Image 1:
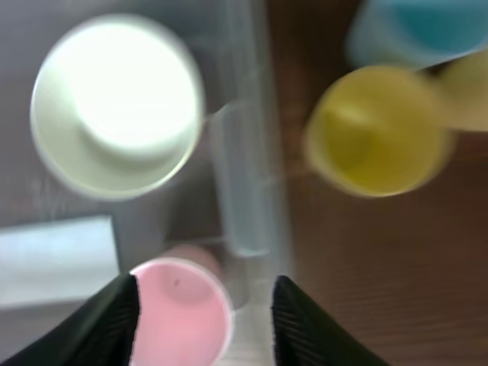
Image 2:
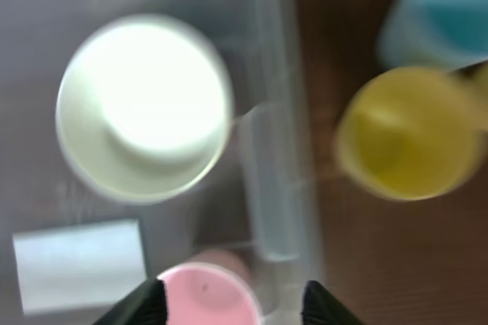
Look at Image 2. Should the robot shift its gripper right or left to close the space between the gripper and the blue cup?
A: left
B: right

B: right

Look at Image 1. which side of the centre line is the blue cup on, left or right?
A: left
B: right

B: right

